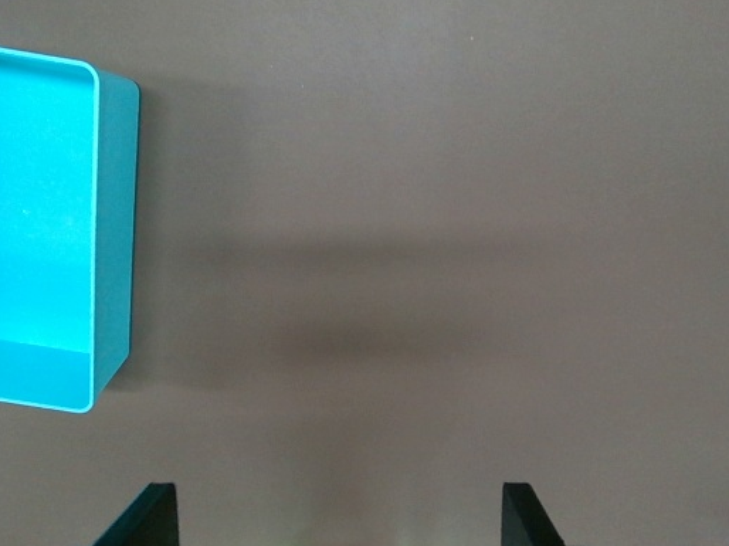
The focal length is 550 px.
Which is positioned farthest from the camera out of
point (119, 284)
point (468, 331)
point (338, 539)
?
point (338, 539)

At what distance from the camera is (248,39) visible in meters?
0.522

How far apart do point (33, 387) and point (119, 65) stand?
0.332 meters

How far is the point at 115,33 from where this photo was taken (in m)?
0.524

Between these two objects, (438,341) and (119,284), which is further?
(438,341)

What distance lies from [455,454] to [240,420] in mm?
259

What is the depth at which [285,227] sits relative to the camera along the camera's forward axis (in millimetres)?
575

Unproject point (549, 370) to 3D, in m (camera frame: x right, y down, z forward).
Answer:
(0.209, 0.111, 0.615)

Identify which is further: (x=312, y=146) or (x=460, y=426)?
(x=460, y=426)

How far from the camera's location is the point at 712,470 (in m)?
0.649

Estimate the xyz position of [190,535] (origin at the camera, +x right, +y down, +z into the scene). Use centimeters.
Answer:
(-22.3, 33.7, 69.8)

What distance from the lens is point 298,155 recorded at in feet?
1.812

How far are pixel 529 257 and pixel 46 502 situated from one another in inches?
26.01

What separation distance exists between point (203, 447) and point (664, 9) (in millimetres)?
671

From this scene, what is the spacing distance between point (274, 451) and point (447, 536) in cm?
24.8

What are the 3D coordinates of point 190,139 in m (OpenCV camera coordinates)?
(-0.172, -0.132, 0.551)

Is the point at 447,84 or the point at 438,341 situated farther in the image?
the point at 438,341

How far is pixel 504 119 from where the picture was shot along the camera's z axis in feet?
1.761

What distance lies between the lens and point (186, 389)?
0.634 m

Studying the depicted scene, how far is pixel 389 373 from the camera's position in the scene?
0.622 m

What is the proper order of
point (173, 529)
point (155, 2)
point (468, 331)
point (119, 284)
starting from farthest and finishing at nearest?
point (468, 331) → point (119, 284) → point (155, 2) → point (173, 529)

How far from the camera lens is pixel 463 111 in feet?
1.756

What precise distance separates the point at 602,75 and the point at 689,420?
40.8 centimetres
